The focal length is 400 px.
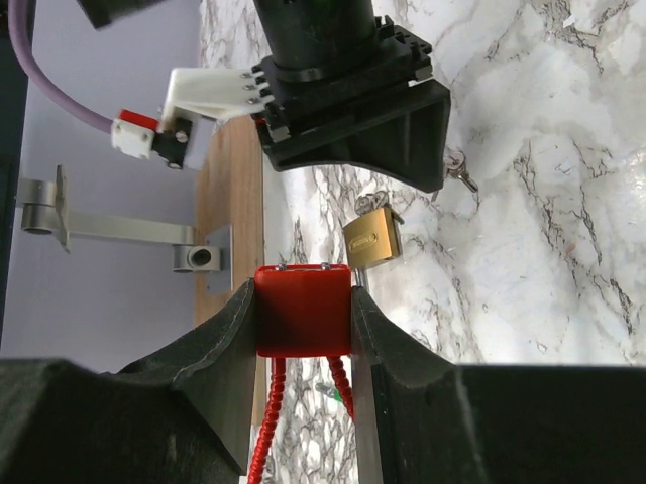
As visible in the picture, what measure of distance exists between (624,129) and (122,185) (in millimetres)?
688

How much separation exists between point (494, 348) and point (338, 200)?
213 mm

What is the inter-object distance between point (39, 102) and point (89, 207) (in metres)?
0.177

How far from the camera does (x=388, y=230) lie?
1.114ft

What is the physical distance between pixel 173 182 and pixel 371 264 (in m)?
0.509

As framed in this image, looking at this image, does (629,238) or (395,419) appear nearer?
(395,419)

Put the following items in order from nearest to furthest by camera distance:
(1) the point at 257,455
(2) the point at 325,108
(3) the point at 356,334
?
(3) the point at 356,334
(1) the point at 257,455
(2) the point at 325,108

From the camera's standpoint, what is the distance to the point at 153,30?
76.2 centimetres

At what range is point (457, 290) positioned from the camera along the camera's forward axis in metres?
0.296

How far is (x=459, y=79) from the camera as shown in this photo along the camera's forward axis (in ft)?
1.012

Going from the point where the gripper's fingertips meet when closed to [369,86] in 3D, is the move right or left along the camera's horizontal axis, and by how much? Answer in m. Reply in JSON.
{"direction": "right", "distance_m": 0.028}

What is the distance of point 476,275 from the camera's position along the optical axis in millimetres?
285

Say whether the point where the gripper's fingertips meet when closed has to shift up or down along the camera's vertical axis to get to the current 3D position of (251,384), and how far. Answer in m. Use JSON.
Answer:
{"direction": "down", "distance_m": 0.022}

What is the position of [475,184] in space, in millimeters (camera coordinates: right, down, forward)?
(111, -46, 291)

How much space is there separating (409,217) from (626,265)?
159 millimetres

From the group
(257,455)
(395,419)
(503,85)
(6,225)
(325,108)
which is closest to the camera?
(395,419)

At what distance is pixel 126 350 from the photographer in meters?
0.633

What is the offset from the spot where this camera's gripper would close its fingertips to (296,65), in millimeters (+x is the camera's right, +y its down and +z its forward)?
(-8, -109, 45)

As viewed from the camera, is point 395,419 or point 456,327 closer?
point 395,419

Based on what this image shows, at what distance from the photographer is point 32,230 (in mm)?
464

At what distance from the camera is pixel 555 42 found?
253mm

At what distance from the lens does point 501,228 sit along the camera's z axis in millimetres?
273

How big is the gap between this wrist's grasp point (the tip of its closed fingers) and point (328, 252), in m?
0.272

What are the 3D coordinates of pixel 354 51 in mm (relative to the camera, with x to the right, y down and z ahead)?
(14, -94, 190)

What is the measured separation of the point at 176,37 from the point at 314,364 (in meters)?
0.719

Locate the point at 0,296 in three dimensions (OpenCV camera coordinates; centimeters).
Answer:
(-26.2, 4.0, 31.5)
